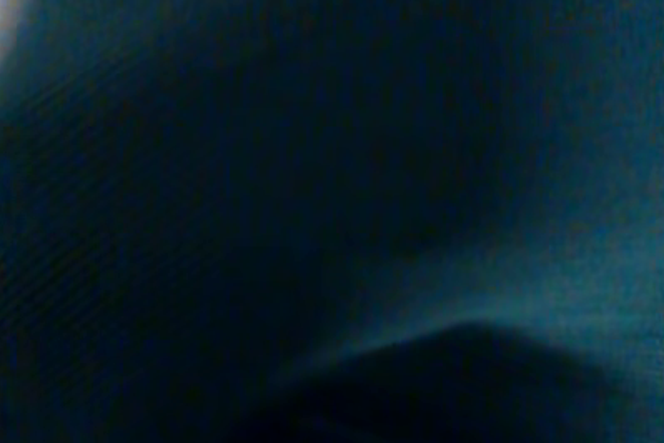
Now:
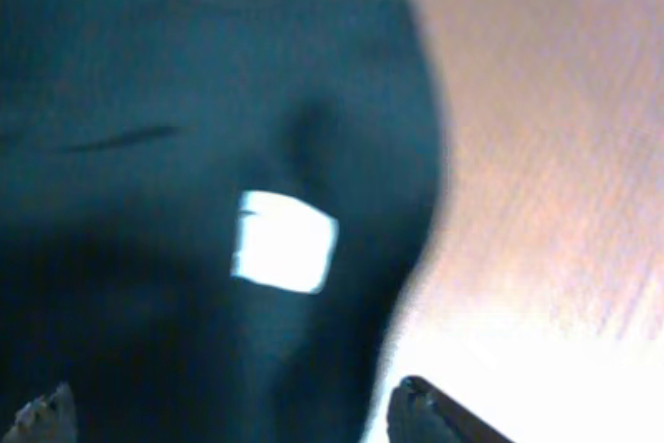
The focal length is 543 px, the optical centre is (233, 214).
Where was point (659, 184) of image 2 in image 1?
out of view
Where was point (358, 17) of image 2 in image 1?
out of view
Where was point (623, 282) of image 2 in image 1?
out of view
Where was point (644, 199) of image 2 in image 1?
out of view
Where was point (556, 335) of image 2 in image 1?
out of view
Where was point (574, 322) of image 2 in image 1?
out of view
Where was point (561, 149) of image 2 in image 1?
out of view
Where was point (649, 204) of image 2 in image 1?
out of view
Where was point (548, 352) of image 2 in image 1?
out of view
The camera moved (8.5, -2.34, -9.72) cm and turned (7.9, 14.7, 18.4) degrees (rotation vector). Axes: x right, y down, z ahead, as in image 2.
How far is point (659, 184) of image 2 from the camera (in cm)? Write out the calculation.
Same point in image 1: out of view, so can't triangulate
Depth ≈ 22.2 cm
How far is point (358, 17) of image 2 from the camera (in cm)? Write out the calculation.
Same point in image 1: out of view, so can't triangulate
Depth ≈ 23.6 cm
